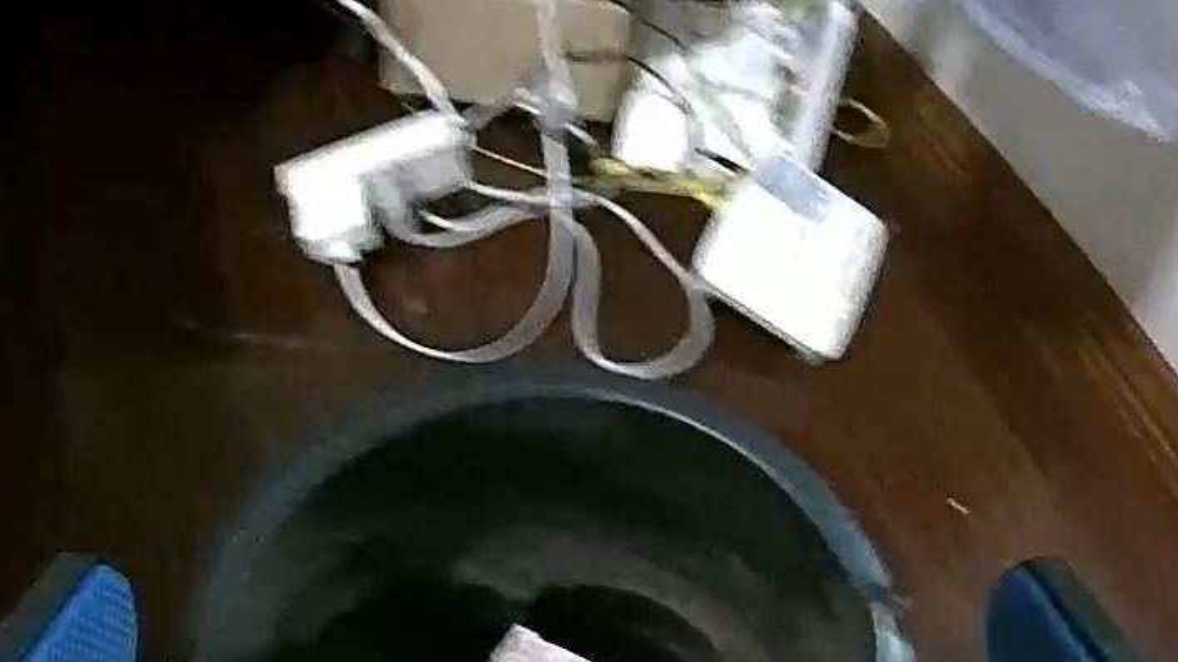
If a spotlight crossed the photo starting at the left edge, would it light the white router after or before lighting the centre?
Answer:
after
In photo terms, if a rope tied to the white power strip is pulled leftwards, does the white power strip move away from the centre or toward the centre?
Answer:
away from the centre
If the white power strip were pushed to the left in the image, would it end up nearer the photo's centre?
Answer:
no
